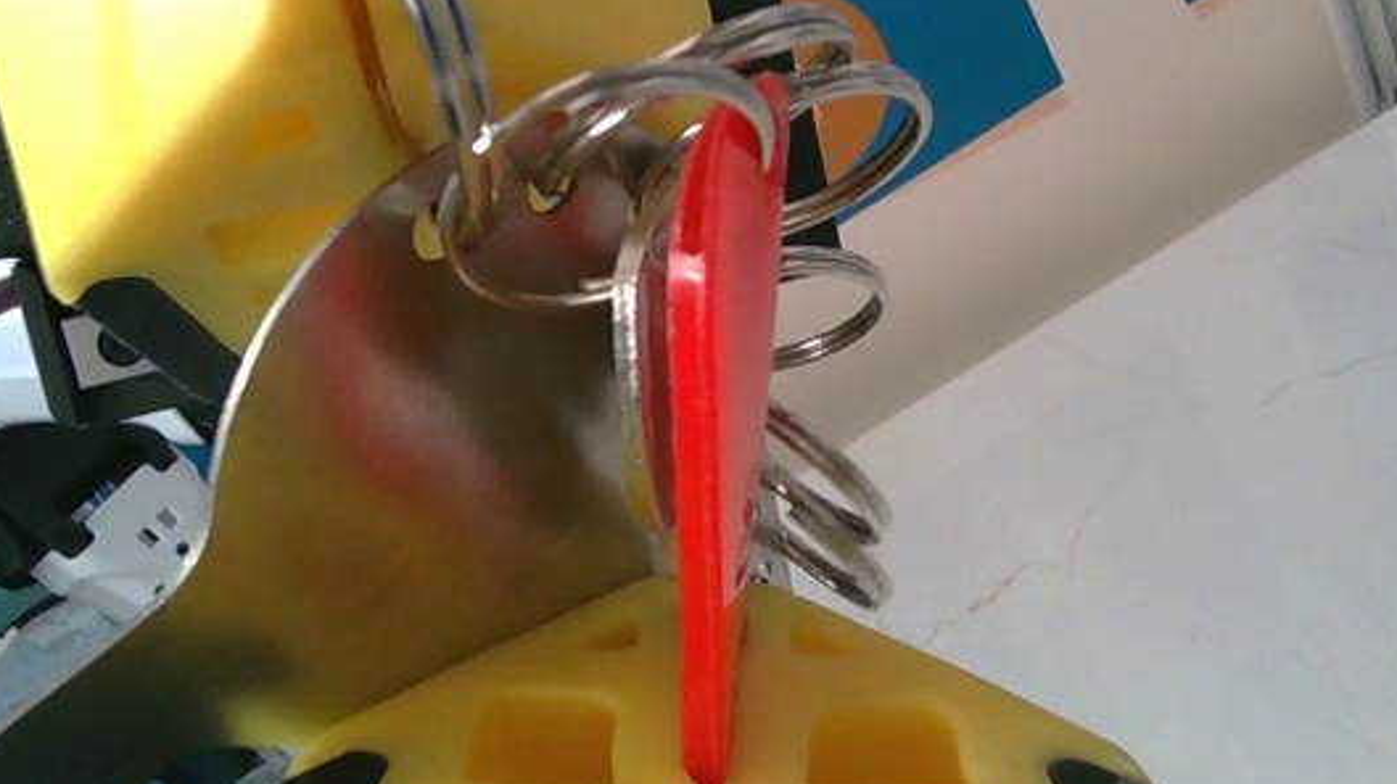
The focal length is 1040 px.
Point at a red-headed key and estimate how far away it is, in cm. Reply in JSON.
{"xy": [724, 241], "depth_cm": 6.1}
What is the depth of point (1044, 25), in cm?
75.1
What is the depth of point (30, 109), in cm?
6.3
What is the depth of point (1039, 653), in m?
0.538
